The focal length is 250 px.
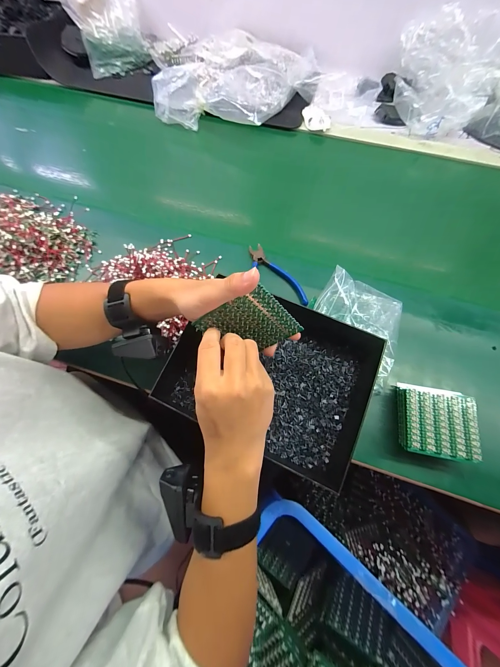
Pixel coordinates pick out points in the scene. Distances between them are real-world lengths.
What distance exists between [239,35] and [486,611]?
1.698 m

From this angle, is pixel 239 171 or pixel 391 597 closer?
pixel 391 597

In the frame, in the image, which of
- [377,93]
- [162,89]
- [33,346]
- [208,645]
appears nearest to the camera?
[208,645]

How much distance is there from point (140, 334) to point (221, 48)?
2.647ft

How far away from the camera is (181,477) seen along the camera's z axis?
0.257 m

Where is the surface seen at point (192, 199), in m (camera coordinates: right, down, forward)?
(-0.162, -0.379, 0.714)

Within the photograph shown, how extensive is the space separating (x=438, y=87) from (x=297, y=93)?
336mm

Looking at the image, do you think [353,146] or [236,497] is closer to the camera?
[236,497]

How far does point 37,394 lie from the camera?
0.275m

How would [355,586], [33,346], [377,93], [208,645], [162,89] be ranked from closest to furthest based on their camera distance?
[208,645]
[33,346]
[355,586]
[162,89]
[377,93]

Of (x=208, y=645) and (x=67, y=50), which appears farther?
(x=67, y=50)

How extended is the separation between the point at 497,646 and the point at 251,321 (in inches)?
42.48

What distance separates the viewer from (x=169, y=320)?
15.41 inches

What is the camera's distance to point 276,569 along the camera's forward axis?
1.464ft

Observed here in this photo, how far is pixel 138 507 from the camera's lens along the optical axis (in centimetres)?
35.0

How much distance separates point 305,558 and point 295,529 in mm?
45

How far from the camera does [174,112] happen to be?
2.012ft

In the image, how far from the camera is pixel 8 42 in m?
0.655

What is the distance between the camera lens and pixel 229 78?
60.7 cm

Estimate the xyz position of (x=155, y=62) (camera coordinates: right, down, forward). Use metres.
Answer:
(-0.282, -0.807, 0.751)

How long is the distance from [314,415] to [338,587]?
0.381 m

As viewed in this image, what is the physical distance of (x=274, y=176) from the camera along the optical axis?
65.1cm

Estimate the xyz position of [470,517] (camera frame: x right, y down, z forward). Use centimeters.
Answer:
(60.0, 50.1, 68.4)
